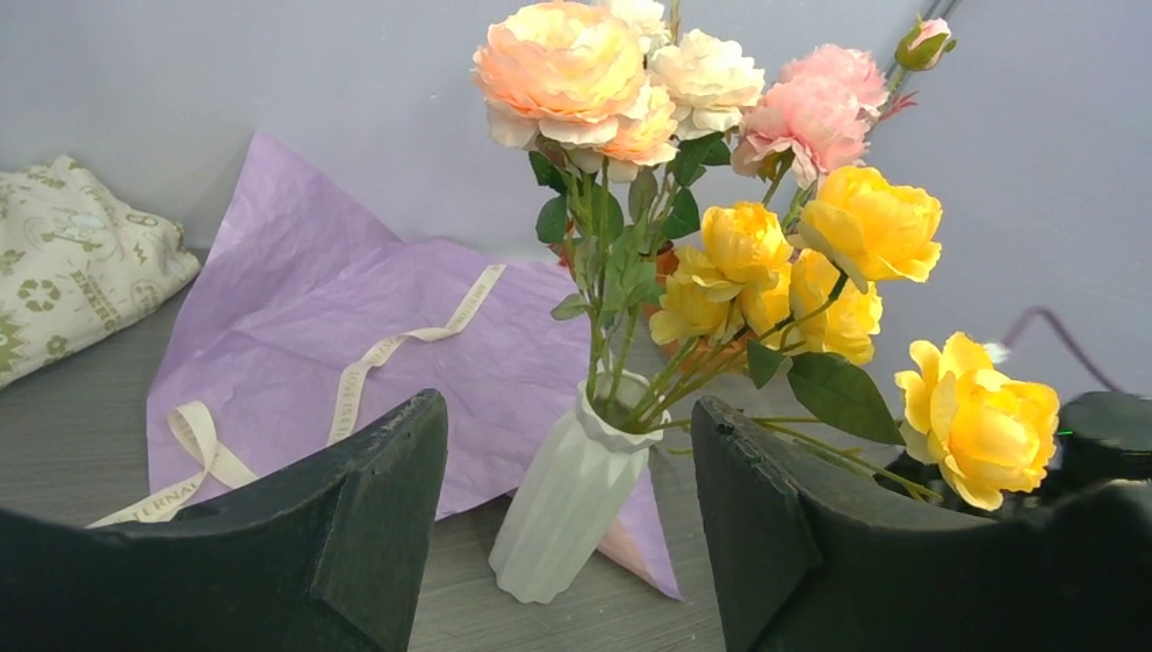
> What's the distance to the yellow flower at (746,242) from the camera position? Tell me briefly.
Depth: 25.5 centimeters.
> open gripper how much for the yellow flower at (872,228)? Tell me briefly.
I'd estimate 4.9 centimeters.
